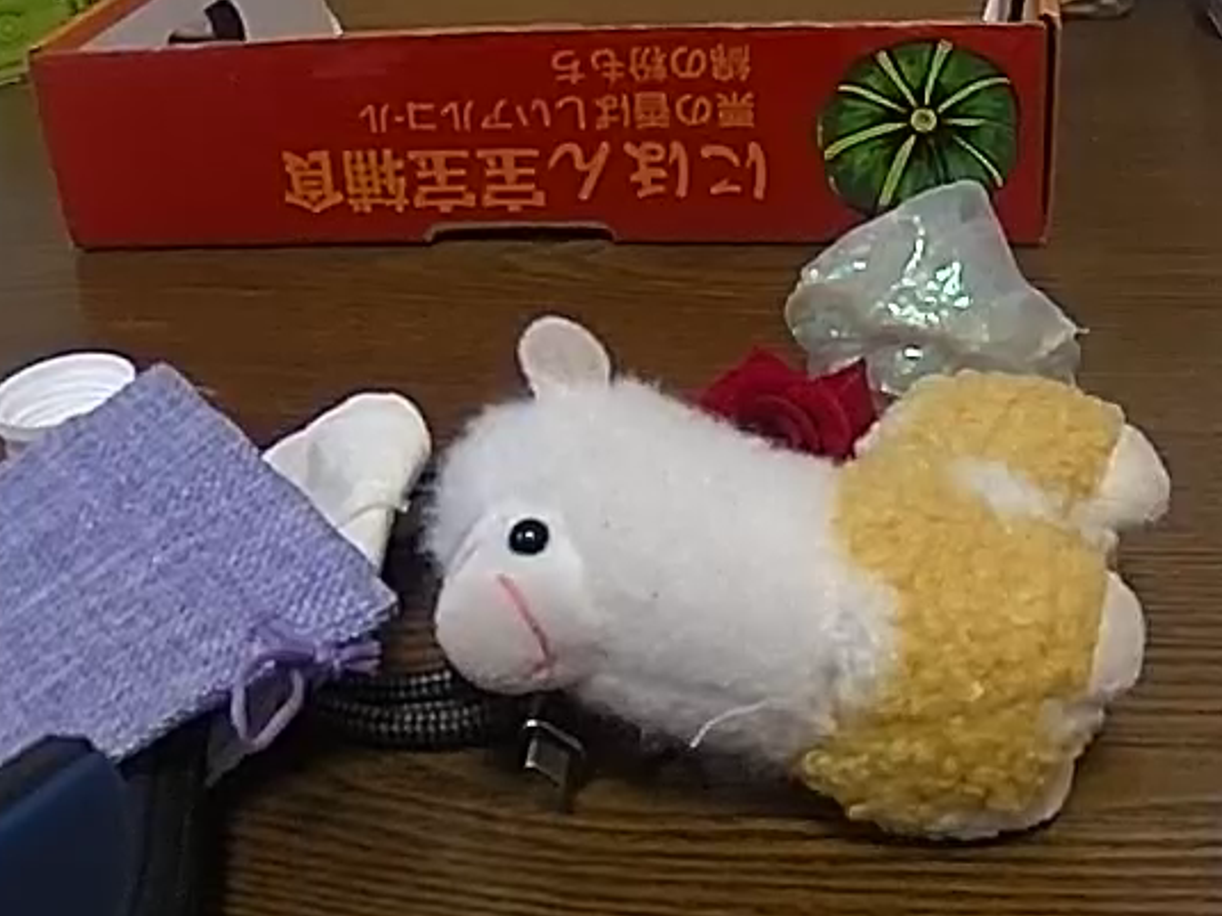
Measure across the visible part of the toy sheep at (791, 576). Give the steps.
Physical size ≈ 12.0 cm
Endpoints: (428, 518), (1143, 634)
Size in the image = √((1143 - 428)² + (634 - 518)²) = 724 px
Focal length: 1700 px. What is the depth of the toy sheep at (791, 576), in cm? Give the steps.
Distance from the camera = focal length × physical size / size in the image = 1700 × 12.0 / 724 = 28.2 cm
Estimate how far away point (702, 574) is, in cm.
26.4
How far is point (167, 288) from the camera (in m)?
0.52
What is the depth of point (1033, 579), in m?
0.26
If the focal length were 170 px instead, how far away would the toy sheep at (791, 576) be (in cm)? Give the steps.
Distance from the camera = focal length × physical size / size in the image = 170 × 12.0 / 724 = 2.8 cm
